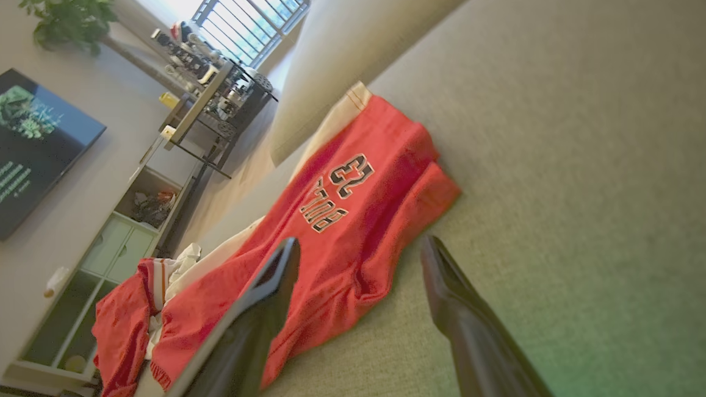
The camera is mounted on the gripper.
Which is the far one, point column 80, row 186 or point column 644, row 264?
point column 80, row 186

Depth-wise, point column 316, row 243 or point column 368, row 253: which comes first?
point column 368, row 253

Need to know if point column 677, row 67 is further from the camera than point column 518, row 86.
no

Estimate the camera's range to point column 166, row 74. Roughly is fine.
281 cm

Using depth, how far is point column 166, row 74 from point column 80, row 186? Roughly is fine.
133 cm

